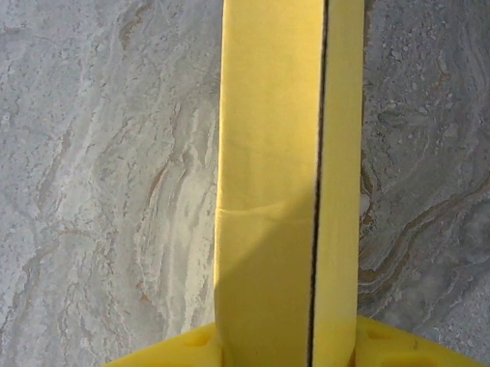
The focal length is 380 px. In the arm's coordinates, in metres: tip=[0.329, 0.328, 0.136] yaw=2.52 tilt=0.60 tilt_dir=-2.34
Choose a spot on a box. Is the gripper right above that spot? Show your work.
Box: pixel (271, 156)
Going straight down, the gripper lands at: (285, 338)
Gap right in the image ≈ -0.004 m
Gap up in the image ≈ 0.039 m
Image right, in the arm's axes = (cos(yaw), sin(yaw)) = (cos(2.52), sin(2.52)) = (-0.813, 0.582)
Image up, in the arm's axes = (-sin(yaw), cos(yaw)) = (-0.582, -0.813)
Move = gap right · image right + gap up · image up = -0.004 · (-0.813, 0.582) + 0.039 · (-0.582, -0.813) = (-0.019, -0.034) m
New position = tip + move = (0.329, 0.328) + (-0.019, -0.034) = (0.310, 0.294) m
Length of the move = √((-0.019)² + (-0.034)²) = 0.039 m
Lined up (within 0.02 m)? 0.039 ≥ 0.02, so no
